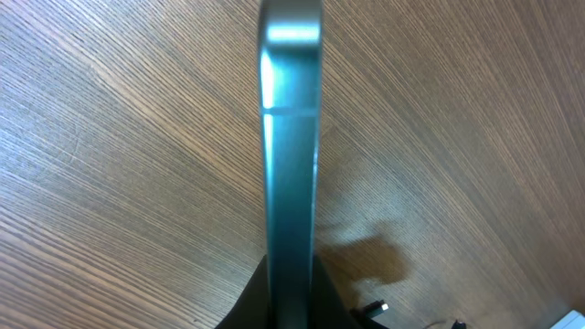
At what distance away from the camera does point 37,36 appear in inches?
7.61

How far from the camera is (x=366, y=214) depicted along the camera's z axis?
1.009 feet

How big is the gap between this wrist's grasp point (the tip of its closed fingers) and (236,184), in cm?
17.5

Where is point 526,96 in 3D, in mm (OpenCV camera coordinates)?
(241, -71, 303)

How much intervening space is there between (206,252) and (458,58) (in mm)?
296

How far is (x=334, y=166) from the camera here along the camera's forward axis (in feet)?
0.916

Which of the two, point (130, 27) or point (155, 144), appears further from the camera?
point (155, 144)

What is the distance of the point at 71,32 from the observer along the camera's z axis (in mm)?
197

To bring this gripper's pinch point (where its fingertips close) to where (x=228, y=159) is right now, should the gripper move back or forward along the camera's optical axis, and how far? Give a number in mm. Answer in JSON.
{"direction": "forward", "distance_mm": 158}

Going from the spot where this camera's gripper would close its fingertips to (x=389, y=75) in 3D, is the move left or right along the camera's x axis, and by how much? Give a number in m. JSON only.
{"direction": "right", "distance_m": 0.086}

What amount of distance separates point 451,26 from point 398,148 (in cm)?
11.6

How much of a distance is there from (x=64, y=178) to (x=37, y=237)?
5.8 centimetres

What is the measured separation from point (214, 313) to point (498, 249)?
35.7 centimetres

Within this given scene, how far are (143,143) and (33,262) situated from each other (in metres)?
0.140

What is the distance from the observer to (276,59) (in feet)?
0.142

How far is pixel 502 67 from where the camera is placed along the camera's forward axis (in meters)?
0.284

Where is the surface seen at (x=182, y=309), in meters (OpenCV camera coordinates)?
(-0.111, 0.145, 0.296)

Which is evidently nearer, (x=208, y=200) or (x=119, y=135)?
(x=119, y=135)

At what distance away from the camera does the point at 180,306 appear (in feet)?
0.964

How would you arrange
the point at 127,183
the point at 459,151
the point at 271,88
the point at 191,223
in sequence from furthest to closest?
the point at 459,151, the point at 191,223, the point at 127,183, the point at 271,88

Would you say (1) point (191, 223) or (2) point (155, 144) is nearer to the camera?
(2) point (155, 144)

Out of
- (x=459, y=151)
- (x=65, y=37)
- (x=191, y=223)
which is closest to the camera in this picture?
(x=65, y=37)

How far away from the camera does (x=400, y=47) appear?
10.01 inches

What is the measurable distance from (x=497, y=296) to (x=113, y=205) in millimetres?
492

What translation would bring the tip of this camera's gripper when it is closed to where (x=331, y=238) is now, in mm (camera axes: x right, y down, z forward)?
(41, 42, 212)

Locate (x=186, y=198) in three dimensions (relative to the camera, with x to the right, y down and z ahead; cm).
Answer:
(-9.2, 2.9, 25.6)

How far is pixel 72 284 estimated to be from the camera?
0.259m
